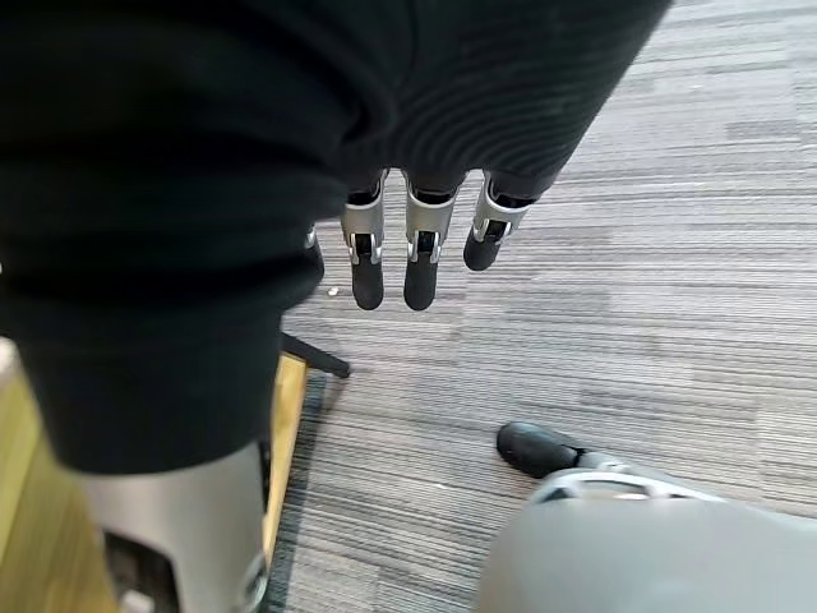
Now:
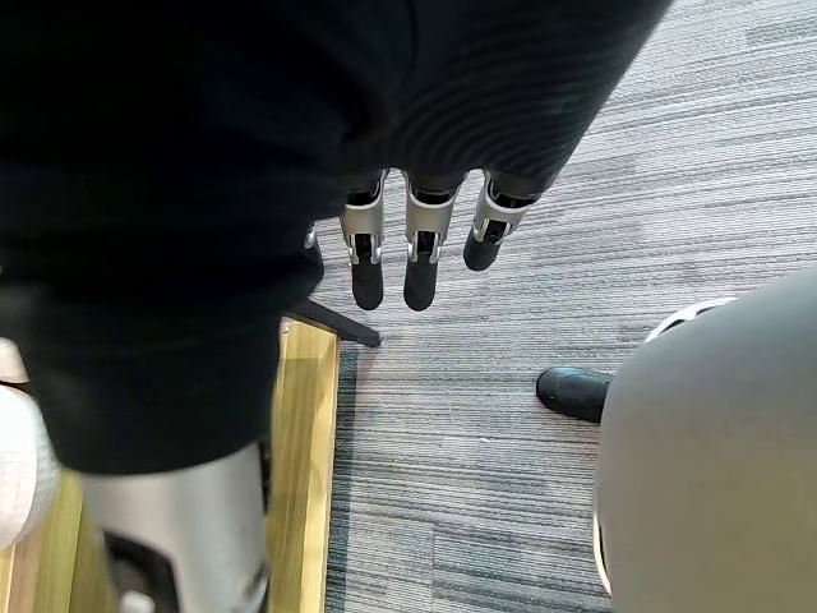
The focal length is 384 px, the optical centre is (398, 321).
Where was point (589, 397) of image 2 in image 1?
[545, 457]
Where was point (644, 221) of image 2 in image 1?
[613, 291]
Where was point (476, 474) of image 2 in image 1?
[428, 521]
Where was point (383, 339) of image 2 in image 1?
[353, 371]
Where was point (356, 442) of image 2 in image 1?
[313, 472]
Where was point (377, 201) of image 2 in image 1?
on the gripper
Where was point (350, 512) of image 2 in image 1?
[297, 545]
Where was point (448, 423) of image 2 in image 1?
[407, 464]
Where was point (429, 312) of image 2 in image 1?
[401, 349]
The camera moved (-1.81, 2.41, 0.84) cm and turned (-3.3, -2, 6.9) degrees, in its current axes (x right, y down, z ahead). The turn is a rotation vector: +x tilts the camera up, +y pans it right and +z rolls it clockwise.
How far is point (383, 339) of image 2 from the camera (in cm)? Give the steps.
Same point in image 1: (353, 371)
Lens distortion: small
Corrected for the turn = (353, 371) rotated by (3.3, 2, -6.9) degrees = (372, 353)
Disparity in y = 353 - 339 = 14 px
Pixels from centre = 353 - 321 = 32 px
Depth = (focal length · move down - pixels from centre · move ahead) / disparity = (384 · 2.41 - 32 · 0.84) / 14 = (925.44 - 26.88) / 14 = 898.56 / 14 = 64.2 cm
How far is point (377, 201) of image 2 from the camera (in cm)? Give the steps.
Same point in image 1: it moves with the camera, so can't triangulate
Depth by eye ≈ 12.3 cm
